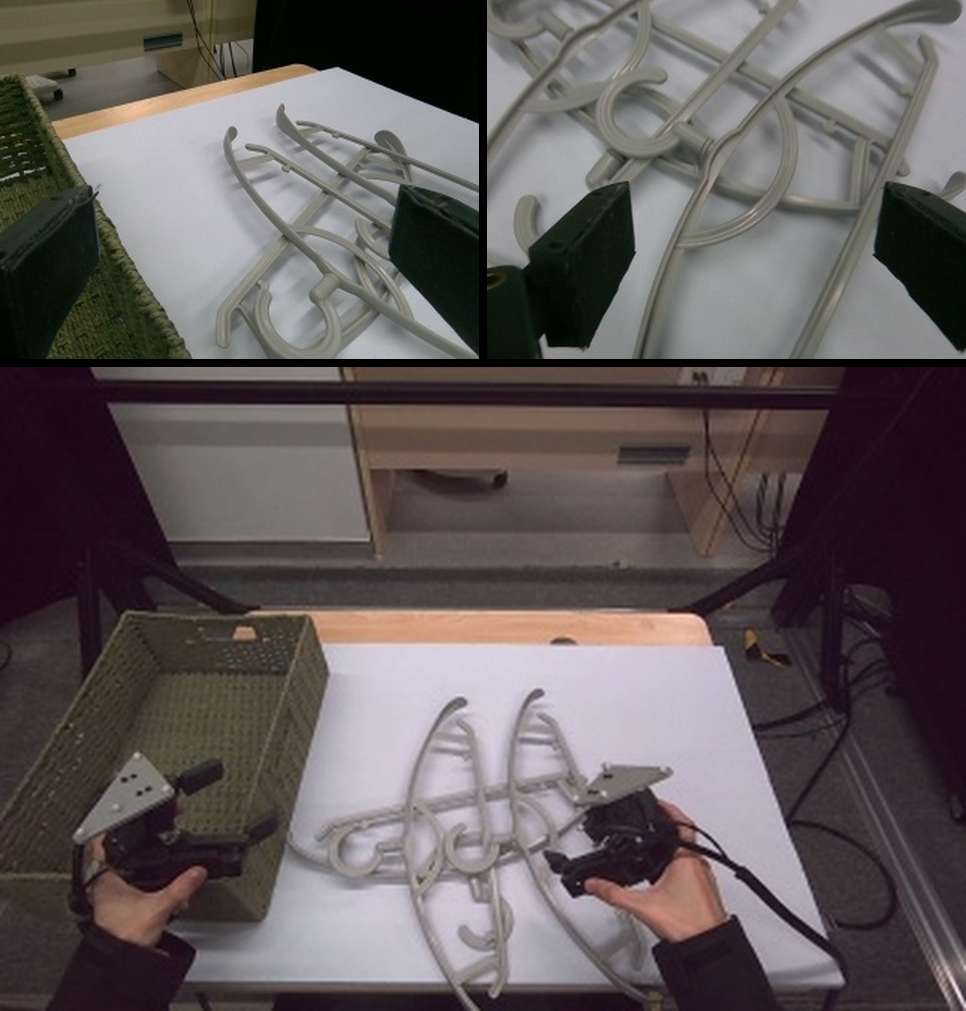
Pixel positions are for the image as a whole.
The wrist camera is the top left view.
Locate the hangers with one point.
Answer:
(312, 225)

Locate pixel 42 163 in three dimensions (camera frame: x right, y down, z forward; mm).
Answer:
(-221, -18, 345)

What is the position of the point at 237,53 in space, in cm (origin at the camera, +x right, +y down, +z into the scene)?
(-1.9, -82.3, 211.7)

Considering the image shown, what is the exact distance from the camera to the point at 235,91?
0.612 metres

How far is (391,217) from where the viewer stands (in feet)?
1.199

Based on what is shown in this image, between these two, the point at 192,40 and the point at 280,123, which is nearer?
the point at 280,123

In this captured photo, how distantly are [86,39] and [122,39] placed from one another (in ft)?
0.530

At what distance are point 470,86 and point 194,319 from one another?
98.1 cm

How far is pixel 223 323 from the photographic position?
23.1cm

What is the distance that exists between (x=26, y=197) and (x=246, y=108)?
1.132ft

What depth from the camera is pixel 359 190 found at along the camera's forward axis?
1.307 feet

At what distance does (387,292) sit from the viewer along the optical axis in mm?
275

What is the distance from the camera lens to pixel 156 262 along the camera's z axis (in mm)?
283

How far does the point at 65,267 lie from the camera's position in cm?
7.1

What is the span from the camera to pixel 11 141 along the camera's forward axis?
316mm

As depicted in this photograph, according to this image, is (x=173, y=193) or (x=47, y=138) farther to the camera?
(x=173, y=193)

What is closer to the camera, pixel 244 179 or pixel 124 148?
pixel 244 179

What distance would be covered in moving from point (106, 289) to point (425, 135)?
19.49 inches
